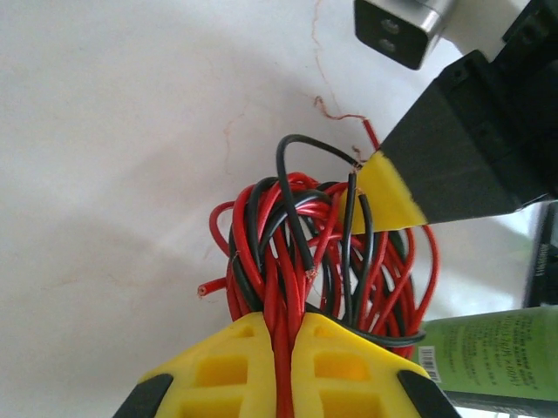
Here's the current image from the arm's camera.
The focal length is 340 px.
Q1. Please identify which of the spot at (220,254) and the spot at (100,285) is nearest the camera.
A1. the spot at (100,285)

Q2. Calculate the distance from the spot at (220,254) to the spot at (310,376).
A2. about 12.6cm

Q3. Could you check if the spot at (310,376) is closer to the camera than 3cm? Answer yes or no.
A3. no

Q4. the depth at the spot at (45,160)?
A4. about 16.1cm

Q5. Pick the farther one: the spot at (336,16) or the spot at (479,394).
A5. the spot at (336,16)

